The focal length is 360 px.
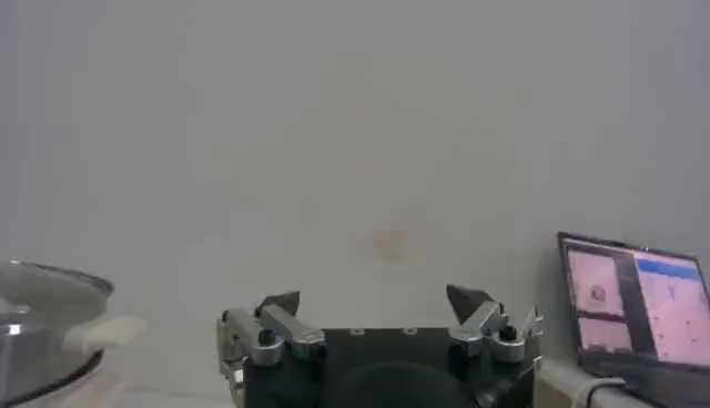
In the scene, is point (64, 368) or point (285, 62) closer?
point (64, 368)

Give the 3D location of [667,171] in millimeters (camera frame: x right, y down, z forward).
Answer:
(697, -85, 803)

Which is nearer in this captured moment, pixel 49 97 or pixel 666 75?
pixel 49 97

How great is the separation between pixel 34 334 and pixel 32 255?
1.444 ft

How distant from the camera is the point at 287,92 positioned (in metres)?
0.69

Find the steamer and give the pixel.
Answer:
(44, 320)

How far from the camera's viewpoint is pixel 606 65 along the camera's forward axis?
78.2 centimetres

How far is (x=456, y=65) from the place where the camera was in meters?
0.73

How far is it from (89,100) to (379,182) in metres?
0.56

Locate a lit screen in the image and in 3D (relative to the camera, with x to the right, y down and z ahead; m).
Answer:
(632, 299), at (0.536, 0.176, 0.695)

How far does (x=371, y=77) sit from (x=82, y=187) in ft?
1.88

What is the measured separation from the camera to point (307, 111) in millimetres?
691

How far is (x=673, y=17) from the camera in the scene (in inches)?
31.85

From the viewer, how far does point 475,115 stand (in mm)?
733

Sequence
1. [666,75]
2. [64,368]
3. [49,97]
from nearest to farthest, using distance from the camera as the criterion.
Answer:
1. [64,368]
2. [49,97]
3. [666,75]

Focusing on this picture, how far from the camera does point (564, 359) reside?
0.71 metres

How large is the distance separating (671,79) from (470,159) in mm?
525

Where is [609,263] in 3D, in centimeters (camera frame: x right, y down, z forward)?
(50.3, 10.8, 71.5)

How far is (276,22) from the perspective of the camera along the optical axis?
2.262 feet
